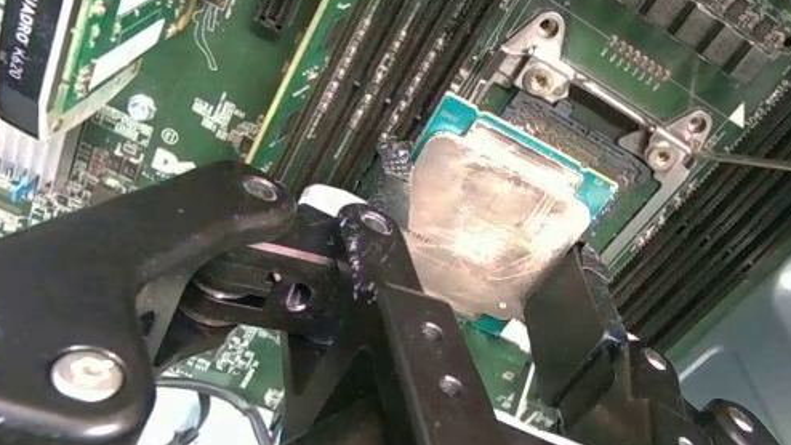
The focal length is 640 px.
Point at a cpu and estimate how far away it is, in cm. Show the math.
Position in the image: (493, 207)
Edges: (410, 175), (556, 258)
Span in pixels = √((556 - 410)² + (258 - 175)²) = 168 px
True span ≈ 3.9 cm
Distance = focal length · true span / span in pixels = 640 · 3.9 / 168 = 14.9 cm
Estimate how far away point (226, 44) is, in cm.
18.3
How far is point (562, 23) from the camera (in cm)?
17.7
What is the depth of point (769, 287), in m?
0.226
